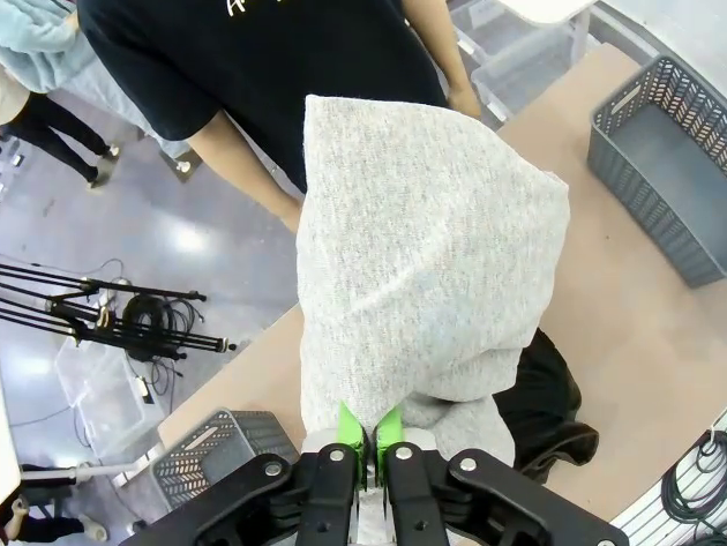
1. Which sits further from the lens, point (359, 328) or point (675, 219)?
point (675, 219)
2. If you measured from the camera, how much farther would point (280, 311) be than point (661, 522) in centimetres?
117.5
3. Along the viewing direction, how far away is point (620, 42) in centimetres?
148.8
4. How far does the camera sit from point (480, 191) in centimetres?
11.6
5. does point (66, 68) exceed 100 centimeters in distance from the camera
yes
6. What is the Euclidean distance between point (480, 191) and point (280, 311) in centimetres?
164.3
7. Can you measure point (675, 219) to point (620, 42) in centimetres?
167.4
